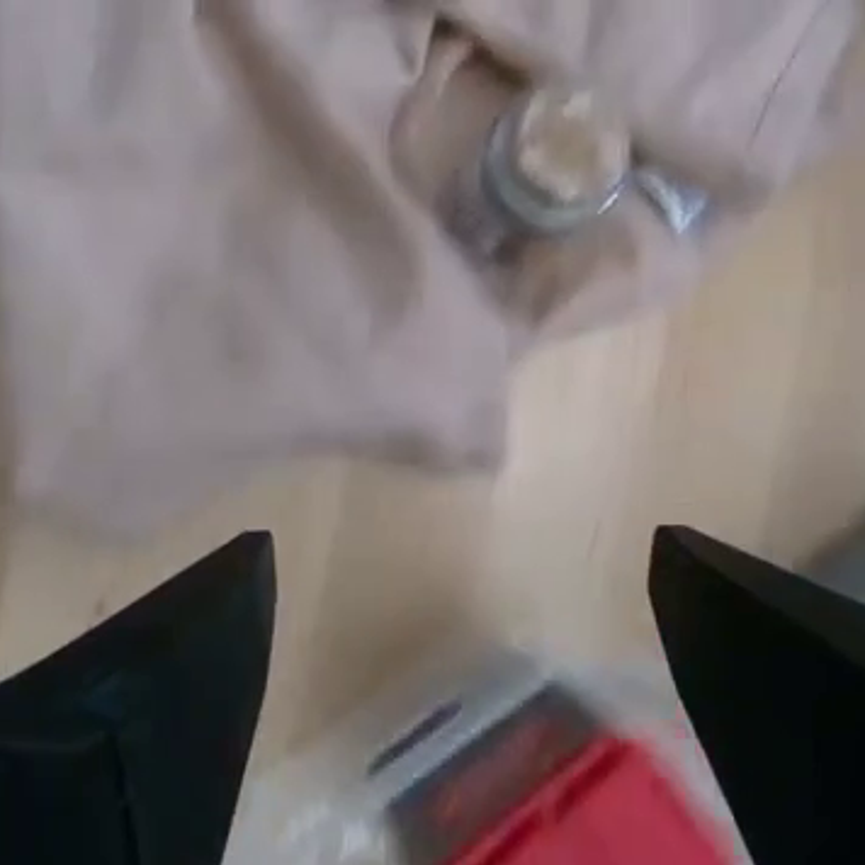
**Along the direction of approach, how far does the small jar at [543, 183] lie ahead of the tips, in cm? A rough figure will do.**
11 cm.

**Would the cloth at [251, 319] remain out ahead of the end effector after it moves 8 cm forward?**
Yep.

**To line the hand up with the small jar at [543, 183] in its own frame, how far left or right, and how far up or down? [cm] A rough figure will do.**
Right 3 cm and up 5 cm.

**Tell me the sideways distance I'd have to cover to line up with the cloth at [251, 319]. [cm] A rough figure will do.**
Left 5 cm.

